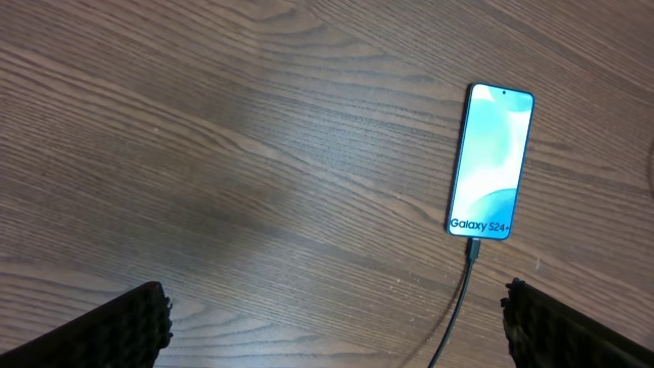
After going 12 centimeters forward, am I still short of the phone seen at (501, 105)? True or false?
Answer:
true
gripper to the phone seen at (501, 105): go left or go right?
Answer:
Easy: right.
